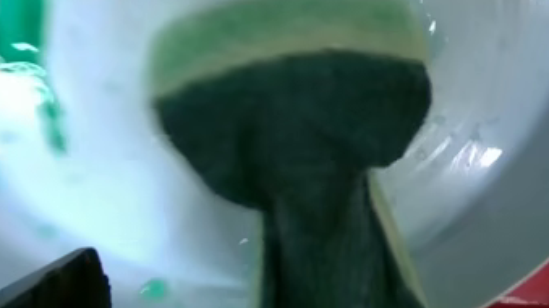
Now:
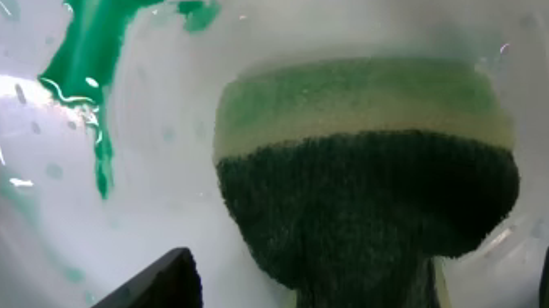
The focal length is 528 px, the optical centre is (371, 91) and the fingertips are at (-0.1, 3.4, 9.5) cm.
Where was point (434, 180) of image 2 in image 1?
[354, 96]
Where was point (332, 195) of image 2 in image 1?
[261, 118]
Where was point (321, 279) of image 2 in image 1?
[271, 197]
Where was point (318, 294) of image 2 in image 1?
[275, 210]
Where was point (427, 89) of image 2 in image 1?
[339, 12]
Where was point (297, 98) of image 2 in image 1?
[219, 33]
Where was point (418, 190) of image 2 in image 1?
[339, 106]
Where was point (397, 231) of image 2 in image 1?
[327, 145]
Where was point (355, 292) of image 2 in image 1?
[297, 206]
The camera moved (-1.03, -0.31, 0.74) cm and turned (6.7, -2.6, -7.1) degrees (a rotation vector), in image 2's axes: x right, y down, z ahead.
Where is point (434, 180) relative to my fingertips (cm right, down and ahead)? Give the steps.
Match in image 1: (354, 96)
Lens distortion: small
With the camera's turn undone = (354, 96) rotated by (-6.7, 2.6, 7.1) degrees = (374, 157)
Parallax in x = 374 - 434 = -60 px
Pixels from centre = 374 - 371 = 3 px
Depth = (focal length · move right - pixels from centre · move ahead) / parallax = (528 · (-1.03) - 3 · 0.74) / (-60) = (-543.84 - 2.22) / (-60) = -546.06 / (-60) = 9.1 cm
Right of the camera = (x - centre x) · depth / focal length = (434 - 371) · 9.1 / 528 = 1.1 cm
Down from the camera = (y - centre y) · depth / focal length = (180 - 91) · 9.1 / 528 = 1.5 cm
From the fingertips = (right, down, depth) - fingertips = (1.1, 1.5, 9.1) - (-0.1, 3.4, 9.5) = (1.2, -1.9, -0.4) cm
Is that point where the fingertips would close? no
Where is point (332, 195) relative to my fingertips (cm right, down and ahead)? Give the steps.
Match in image 1: (261, 118)
Lens distortion: small
With the camera's turn undone = (261, 118) rotated by (-6.7, 2.6, 7.1) degrees = (278, 167)
Parallax in x = 278 - 332 = -54 px
Pixels from centre = 278 - 371 = -93 px
Depth = (focal length · move right - pixels from centre · move ahead) / parallax = (528 · (-1.03) - (-93) · 0.74) / (-54) = (-543.84 - (-68.82)) / (-54) = -475.02 / (-54) = 8.8 cm
Right of the camera = (x - centre x) · depth / focal length = (332 - 371) · 8.8 / 528 = -0.7 cm
Down from the camera = (y - centre y) · depth / focal length = (195 - 91) · 8.8 / 528 = 1.7 cm
From the fingertips = (right, down, depth) - fingertips = (-0.7, 1.7, 8.8) - (-0.1, 3.4, 9.5) = (-0.6, -1.7, -0.7) cm
Is that point where the fingertips would close? maybe
